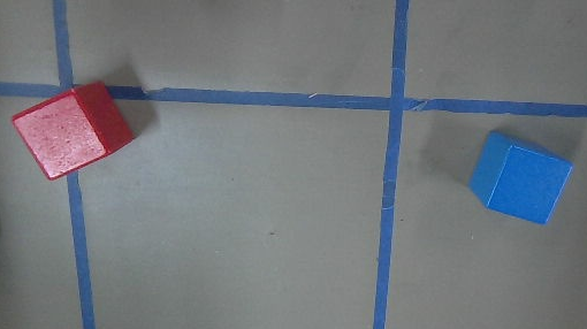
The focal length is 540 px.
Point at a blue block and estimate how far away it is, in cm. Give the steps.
Pixel: (519, 178)
Edge pixels: (477, 162), (559, 195)
Span in pixels = √((559 − 477)² + (195 − 162)²) = 88 px
True span ≈ 6.6 cm
Distance = focal length × true span ÷ span in pixels = 540 × 6.6 ÷ 88 = 40.5 cm
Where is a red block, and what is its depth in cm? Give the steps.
Pixel: (76, 127)
Edge pixels: (30, 150), (117, 107)
Span in pixels = √((117 − 30)² + (150 − 107)²) = 97 px
True span ≈ 6.5 cm
Distance = focal length × true span ÷ span in pixels = 540 × 6.5 ÷ 97 = 36.2 cm
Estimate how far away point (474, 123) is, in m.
0.41
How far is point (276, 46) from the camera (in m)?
0.39
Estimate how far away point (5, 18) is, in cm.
38.0
